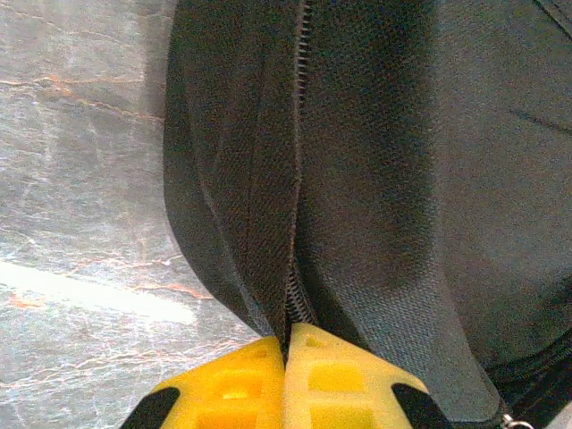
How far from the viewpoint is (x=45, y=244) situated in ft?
0.54

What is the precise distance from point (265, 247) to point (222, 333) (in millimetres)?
147

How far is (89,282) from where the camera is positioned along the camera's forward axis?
0.18 meters

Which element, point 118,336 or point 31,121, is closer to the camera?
point 31,121

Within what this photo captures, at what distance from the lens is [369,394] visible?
0.199 feet

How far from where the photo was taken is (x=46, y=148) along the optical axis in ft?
0.51

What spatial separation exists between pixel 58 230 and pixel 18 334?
5.5 cm

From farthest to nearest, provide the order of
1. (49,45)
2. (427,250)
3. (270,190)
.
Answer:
1. (49,45)
2. (427,250)
3. (270,190)

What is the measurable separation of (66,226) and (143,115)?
64 mm

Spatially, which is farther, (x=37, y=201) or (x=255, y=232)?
(x=37, y=201)

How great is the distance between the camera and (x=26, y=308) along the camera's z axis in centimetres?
16.7

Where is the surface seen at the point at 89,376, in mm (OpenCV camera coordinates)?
(-104, 87, 188)

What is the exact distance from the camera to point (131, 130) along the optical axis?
169 mm

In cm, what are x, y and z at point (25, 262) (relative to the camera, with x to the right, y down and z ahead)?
(-11.9, 2.2, 16.2)

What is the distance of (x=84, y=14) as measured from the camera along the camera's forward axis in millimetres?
149

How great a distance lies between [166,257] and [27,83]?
101 millimetres

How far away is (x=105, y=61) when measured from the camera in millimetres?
157

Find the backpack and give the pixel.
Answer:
(402, 179)
